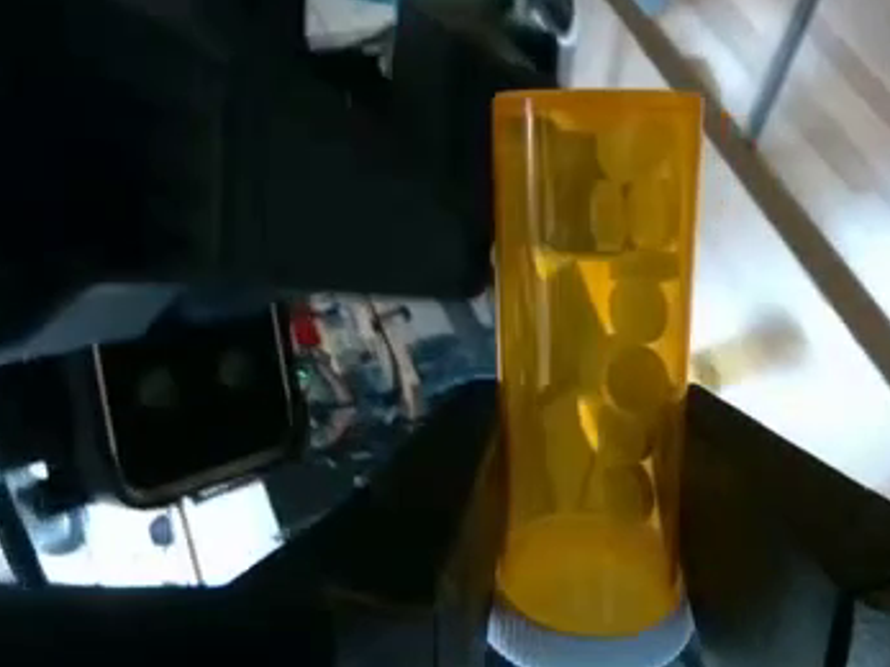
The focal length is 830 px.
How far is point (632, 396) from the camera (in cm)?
8.9
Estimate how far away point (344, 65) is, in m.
0.151
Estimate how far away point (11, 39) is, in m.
0.123
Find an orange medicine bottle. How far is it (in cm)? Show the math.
Location: (591, 324)
Opposite edges: (501, 383), (688, 383)
Apparent size = 688 − 501 = 187 px
True size ≈ 2.1 cm
Depth = focal length × true size / apparent size = 830 × 2.1 / 187 = 9.3 cm
